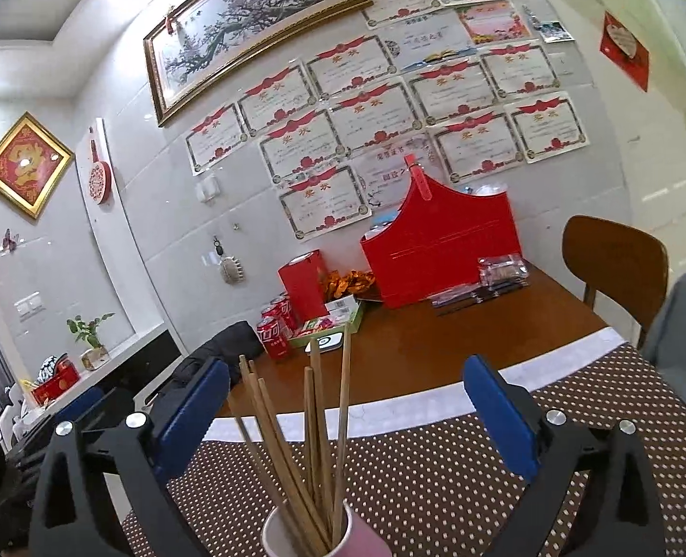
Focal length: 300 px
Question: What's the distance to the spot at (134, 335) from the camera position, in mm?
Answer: It's 1282 mm away.

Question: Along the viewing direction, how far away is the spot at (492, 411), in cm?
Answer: Its depth is about 8.7 cm.

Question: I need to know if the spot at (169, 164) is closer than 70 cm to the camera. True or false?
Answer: False

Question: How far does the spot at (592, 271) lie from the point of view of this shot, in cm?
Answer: Around 55.5 cm.

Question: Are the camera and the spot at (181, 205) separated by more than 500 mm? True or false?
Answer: True

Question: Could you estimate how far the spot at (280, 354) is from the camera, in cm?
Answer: 75.0 cm from the camera.

